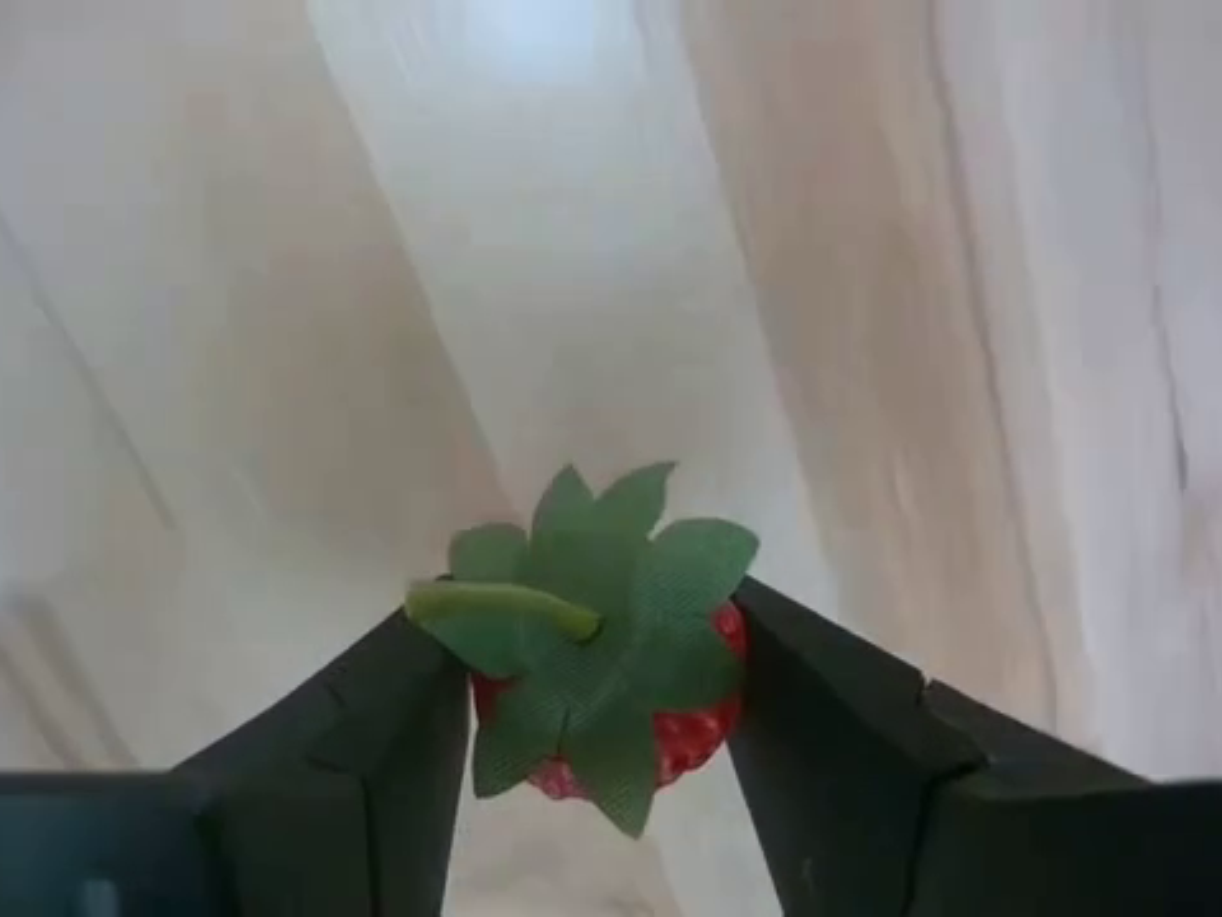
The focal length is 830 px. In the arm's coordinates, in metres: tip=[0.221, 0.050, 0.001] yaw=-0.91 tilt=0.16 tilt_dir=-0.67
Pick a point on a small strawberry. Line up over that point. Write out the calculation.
Small strawberry: at (594, 668)
Going straight down, the gripper lands at: (596, 606)
Gap right in the image ≈ -0.006 m
Gap up in the image ≈ 0.004 m
Image right, in the arm's axes = (cos(yaw), sin(yaw)) = (cos(-0.91), sin(-0.91)) = (0.614, -0.790)
Image up, in the arm's axes = (-sin(yaw), cos(yaw)) = (0.790, 0.614)
Move = gap right * image right + gap up * image up = -0.006 * (0.614, -0.790) + 0.004 * (0.790, 0.614) = (-0.001, 0.007) m
Goal = tip + move = (0.221, 0.050) + (-0.001, 0.007) = (0.220, 0.057) m
Distance to move = sqrt((-0.001)^2 + 0.007^2) = 0.007 m
Lined up before moving (within 0.02 m)? 0.007 < 0.02, so yes
